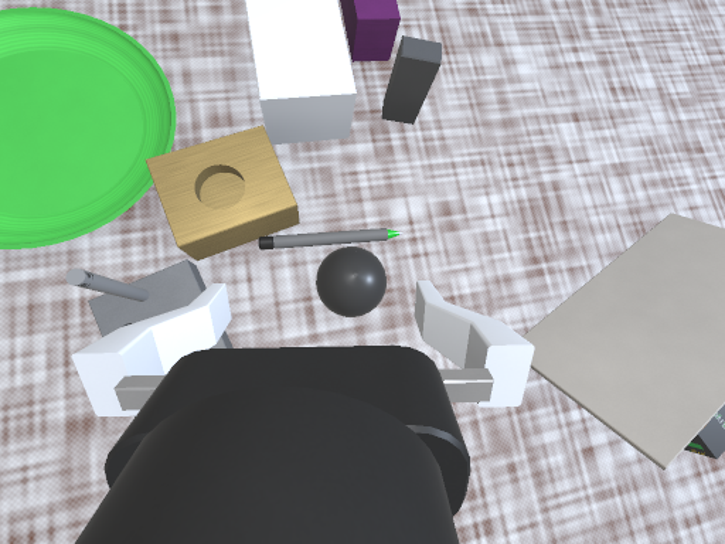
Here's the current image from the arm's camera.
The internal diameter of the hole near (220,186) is 2.6 cm.
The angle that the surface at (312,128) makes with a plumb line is 0°.
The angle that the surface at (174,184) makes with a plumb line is 90°.
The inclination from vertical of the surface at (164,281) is 90°.
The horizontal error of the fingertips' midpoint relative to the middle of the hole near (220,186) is 8.4 cm.
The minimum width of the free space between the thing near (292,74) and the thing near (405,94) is 2.5 cm.
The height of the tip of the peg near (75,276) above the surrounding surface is 5.2 cm.
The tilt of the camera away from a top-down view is 14°.
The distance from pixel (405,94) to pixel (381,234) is 8.9 cm.
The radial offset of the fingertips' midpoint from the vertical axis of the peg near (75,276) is 9.4 cm.
